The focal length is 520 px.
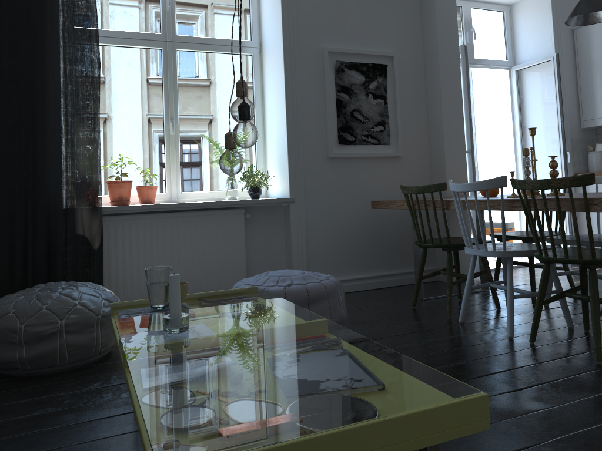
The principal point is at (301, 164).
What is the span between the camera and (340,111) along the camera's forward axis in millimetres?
4196

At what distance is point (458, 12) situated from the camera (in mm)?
25908

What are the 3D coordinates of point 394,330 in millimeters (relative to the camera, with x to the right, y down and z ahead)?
(529, 941, 2922)

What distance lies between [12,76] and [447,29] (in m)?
3.33

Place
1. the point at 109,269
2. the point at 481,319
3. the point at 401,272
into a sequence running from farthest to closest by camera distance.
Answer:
the point at 401,272 → the point at 109,269 → the point at 481,319

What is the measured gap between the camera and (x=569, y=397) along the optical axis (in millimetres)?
1913

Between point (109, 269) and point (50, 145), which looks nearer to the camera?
point (50, 145)

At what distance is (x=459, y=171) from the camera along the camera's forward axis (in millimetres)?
4373

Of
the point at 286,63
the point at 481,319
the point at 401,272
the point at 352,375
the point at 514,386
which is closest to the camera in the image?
the point at 514,386

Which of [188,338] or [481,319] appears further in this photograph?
[188,338]

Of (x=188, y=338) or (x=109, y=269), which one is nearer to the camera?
(x=109, y=269)

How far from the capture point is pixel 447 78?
440cm

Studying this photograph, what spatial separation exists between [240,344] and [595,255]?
6.70 metres

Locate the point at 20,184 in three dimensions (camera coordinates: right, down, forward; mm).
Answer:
(-1705, 127, 3145)

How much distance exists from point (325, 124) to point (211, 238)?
1261mm

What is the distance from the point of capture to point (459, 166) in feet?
14.4

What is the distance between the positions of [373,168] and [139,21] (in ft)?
7.30

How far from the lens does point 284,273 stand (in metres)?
2.71

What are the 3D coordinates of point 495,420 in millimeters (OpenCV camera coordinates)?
(660, 869, 1754)

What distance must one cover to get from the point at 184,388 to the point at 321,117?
658 cm

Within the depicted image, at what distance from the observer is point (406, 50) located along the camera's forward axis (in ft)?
14.7

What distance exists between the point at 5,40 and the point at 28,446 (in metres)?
2.40

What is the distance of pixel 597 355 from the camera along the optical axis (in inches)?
88.7
